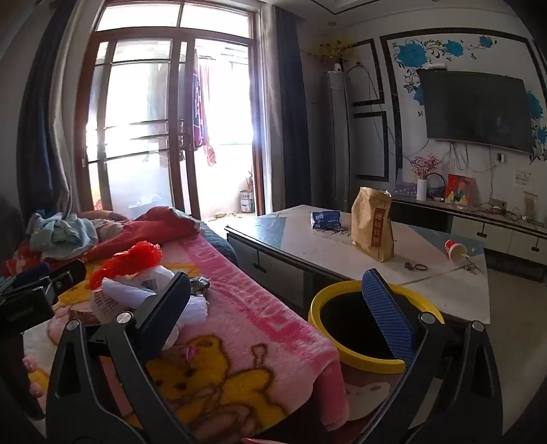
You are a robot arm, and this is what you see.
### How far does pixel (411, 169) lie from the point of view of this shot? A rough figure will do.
1.8 meters

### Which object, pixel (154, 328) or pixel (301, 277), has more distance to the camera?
Pixel (301, 277)

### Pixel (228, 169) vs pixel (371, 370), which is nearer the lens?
Pixel (371, 370)

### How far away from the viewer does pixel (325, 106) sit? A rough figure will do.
2.1 meters

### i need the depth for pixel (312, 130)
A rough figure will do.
2.2 meters

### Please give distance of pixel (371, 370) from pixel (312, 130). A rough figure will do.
2.3 meters

